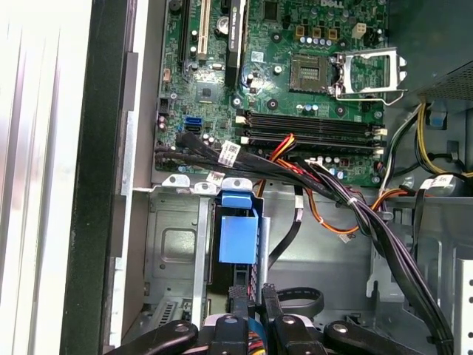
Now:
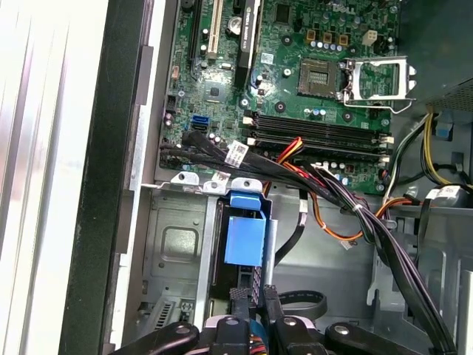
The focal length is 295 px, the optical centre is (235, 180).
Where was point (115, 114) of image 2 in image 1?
[103, 121]
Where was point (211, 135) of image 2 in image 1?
[205, 136]
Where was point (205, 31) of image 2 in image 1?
[194, 32]
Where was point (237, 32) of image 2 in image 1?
[226, 31]
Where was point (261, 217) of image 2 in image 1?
[253, 215]
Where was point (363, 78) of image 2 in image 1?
[354, 72]
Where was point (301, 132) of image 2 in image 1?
[294, 129]
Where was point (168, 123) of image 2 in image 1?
[161, 125]
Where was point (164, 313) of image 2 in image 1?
[166, 313]
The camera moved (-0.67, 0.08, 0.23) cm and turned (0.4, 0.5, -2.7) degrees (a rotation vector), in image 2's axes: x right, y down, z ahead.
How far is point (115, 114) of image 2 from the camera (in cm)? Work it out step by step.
Same point in image 1: (103, 121)
Lens distortion: small
With the camera's turn undone = (103, 121) rotated by (-0.4, -0.5, 2.7) degrees = (103, 117)
Disparity in x = 103 − 115 = -12 px
Pixels from centre = 103 − 235 = -132 px
Depth = (focal length × move right − pixels from centre × move ahead) ÷ disparity = (295 × (-0.67) − (-132) × 0.23) ÷ (-12) = (-197.65 − (-30.36)) ÷ (-12) = -167.29 ÷ (-12) = 13.9 cm
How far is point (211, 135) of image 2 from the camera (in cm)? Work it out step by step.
Same point in image 1: (205, 136)
Lens distortion: small
With the camera's turn undone = (205, 136) rotated by (-0.4, -0.5, 2.7) degrees = (204, 137)
Disparity in x = 204 − 211 = -7 px, too small to triangulate
Depth by eye ≈ 30.0 cm
